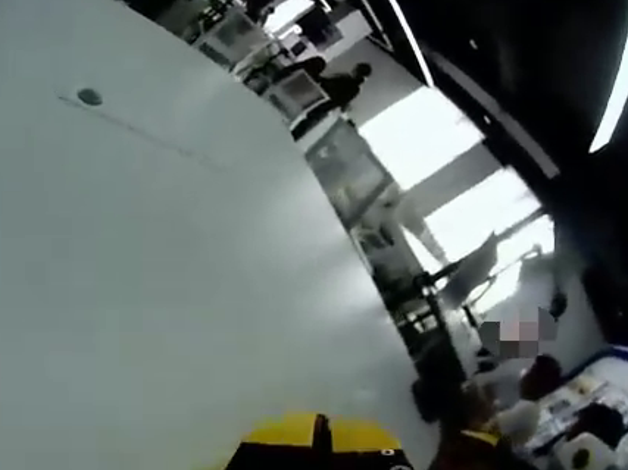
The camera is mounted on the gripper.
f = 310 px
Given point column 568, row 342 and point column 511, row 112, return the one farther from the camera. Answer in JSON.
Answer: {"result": "point column 511, row 112"}
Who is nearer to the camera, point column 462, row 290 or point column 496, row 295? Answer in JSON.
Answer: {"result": "point column 462, row 290"}
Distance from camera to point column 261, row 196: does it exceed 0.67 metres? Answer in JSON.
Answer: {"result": false}
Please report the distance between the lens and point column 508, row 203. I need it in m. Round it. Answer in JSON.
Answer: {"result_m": 3.9}
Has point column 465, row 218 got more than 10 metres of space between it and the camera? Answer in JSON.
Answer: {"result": false}
